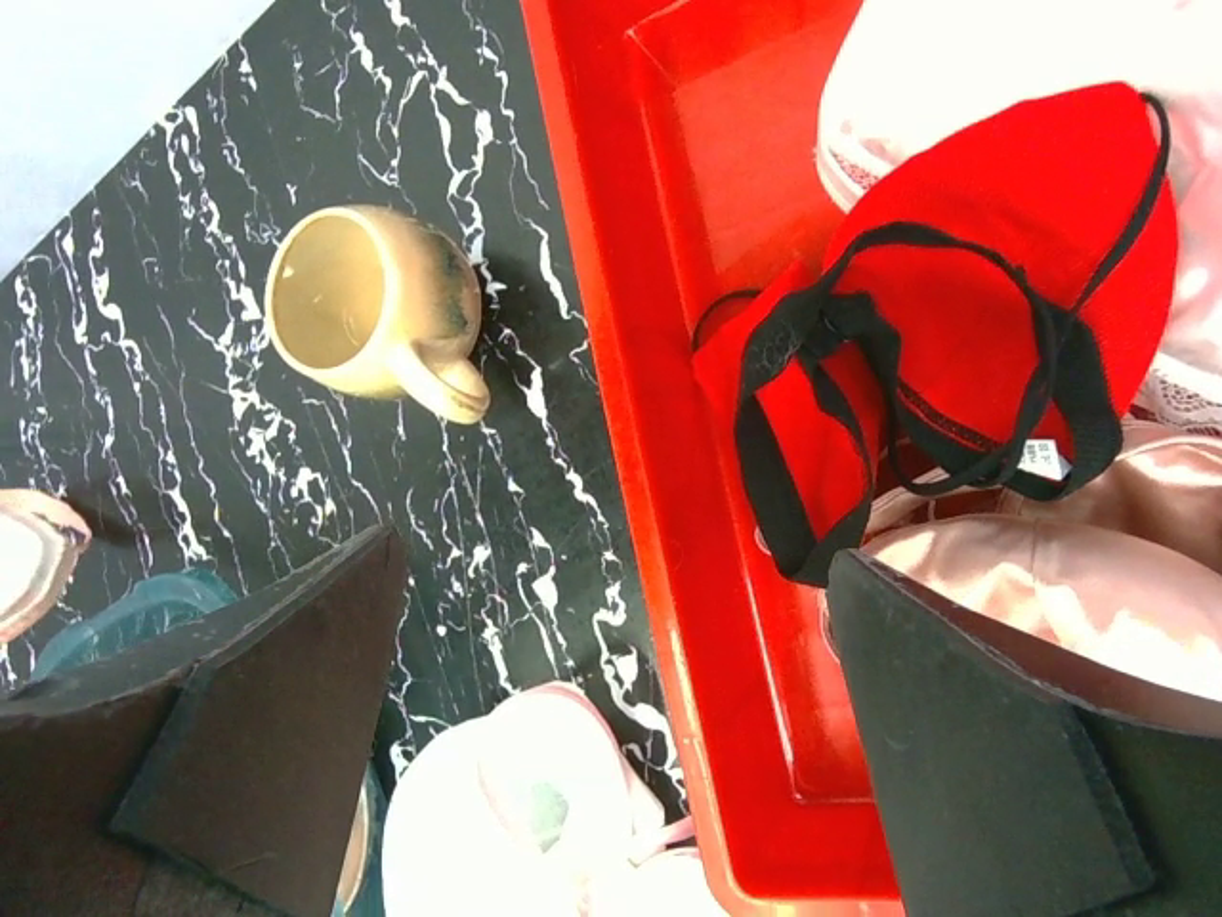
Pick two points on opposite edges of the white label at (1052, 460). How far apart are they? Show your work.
True span ≈ 1.5 cm
Opposite edges: (1024, 452), (1068, 465)
Span in the image = √((1068 - 1024)² + (465 - 452)²) = 46 px
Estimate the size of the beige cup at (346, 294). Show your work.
True span ≈ 11.0 cm
Opposite edges: (270, 275), (477, 329)
Span in the image = √((477 - 270)² + (329 - 275)²) = 214 px
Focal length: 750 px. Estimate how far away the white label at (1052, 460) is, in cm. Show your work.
Distance = focal length · true span / span in the image = 750 · 1.5 / 46 = 24.5 cm
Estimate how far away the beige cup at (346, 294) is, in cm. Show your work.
Distance = focal length · true span / span in the image = 750 · 11.0 / 214 = 38.6 cm
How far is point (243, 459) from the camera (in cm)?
52.9
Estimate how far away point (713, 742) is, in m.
0.30
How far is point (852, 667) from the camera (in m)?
0.13
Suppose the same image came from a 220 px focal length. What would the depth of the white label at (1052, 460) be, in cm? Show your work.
Distance = focal length · true span / span in the image = 220 · 1.5 / 46 = 7.2 cm
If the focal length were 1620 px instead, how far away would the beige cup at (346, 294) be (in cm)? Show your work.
Distance = focal length · true span / span in the image = 1620 · 11.0 / 214 = 83.3 cm
